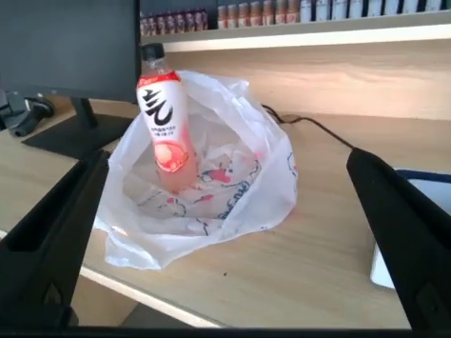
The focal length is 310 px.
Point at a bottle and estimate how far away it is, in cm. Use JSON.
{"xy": [161, 90], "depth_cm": 40.5}
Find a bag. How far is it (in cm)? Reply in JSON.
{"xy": [161, 224], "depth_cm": 39.1}
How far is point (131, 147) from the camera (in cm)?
48.7
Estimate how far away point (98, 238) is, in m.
0.419
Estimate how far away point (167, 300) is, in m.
0.320
